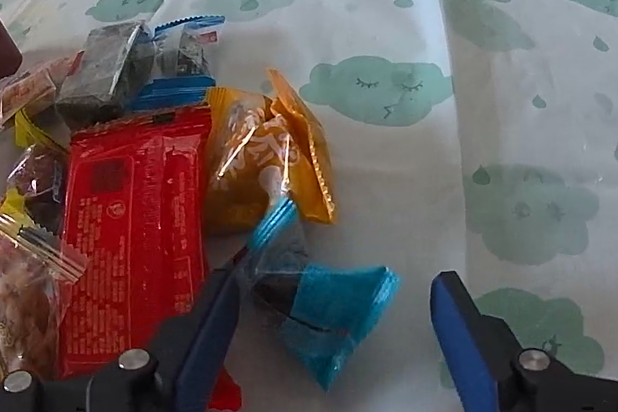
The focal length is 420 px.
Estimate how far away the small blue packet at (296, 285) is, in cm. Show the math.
Physical span ≈ 4.4 cm
Edges: (246, 249), (366, 336)
Apparent span = √((366 - 246)² + (336 - 249)²) = 148 px
Depth = focal length × physical span / apparent span = 420 × 4.4 / 148 = 12.5 cm
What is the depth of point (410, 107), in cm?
18.5
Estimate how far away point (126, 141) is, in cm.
14.8
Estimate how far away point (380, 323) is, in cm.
13.3
